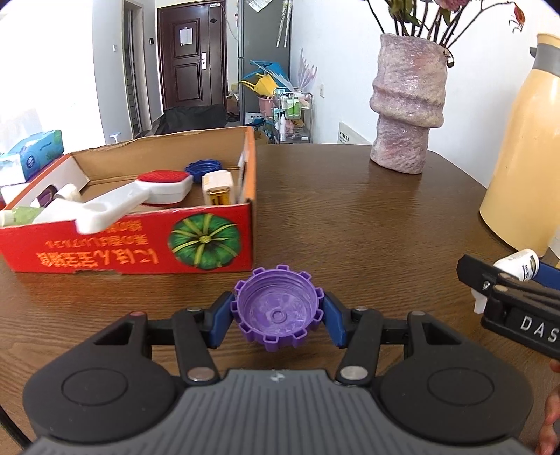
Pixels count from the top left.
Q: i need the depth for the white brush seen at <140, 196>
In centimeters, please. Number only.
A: 19.7
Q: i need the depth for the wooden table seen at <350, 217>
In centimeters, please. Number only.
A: 30.0
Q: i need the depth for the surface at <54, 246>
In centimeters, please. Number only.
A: 18.1
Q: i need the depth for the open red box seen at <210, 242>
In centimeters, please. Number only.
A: 20.0
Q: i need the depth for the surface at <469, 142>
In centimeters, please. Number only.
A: 49.7
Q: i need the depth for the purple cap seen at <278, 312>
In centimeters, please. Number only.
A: 14.6
